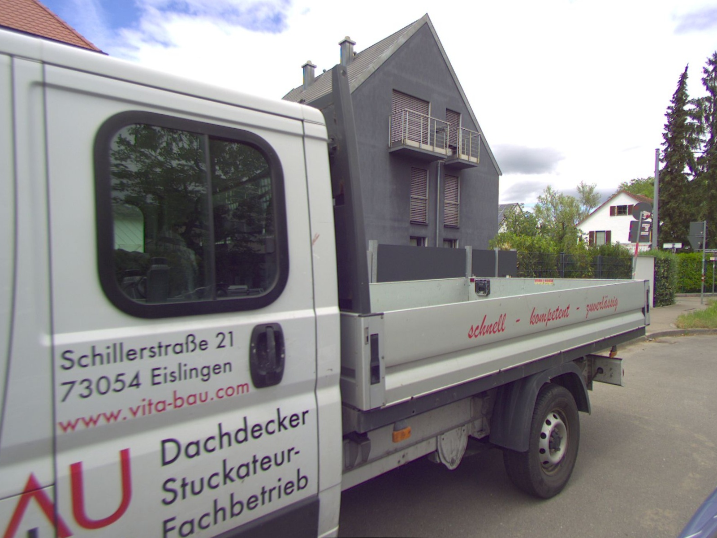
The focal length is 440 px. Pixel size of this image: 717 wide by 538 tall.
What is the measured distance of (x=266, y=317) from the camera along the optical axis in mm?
3853

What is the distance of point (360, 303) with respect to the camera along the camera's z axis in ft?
14.7

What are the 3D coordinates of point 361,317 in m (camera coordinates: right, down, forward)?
(0.03, 0.46, 4.39)

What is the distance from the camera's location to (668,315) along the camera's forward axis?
1225 cm

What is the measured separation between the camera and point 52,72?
4.19 feet

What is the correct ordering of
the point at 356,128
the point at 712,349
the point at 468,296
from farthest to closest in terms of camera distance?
the point at 712,349
the point at 468,296
the point at 356,128

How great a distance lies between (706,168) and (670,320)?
975 inches

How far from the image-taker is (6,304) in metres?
1.16

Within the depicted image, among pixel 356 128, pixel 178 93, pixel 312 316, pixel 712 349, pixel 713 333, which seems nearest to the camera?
pixel 178 93

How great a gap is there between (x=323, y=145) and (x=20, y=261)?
3.65 ft

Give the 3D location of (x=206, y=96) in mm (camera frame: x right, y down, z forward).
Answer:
(-529, -579, 1567)

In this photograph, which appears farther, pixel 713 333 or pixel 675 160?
pixel 675 160

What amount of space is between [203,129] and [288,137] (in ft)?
1.20

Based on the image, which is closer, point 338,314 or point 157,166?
point 157,166

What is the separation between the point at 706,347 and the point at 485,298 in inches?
237

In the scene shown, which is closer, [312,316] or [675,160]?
[312,316]

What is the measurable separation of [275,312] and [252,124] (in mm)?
2507

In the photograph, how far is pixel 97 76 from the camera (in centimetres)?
135

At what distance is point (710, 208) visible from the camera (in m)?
27.9

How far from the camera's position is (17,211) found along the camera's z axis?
3.97 feet

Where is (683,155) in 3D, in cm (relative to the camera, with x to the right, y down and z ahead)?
(2157, -723, 2872)

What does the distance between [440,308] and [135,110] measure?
12.4 ft

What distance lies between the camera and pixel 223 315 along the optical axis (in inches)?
123
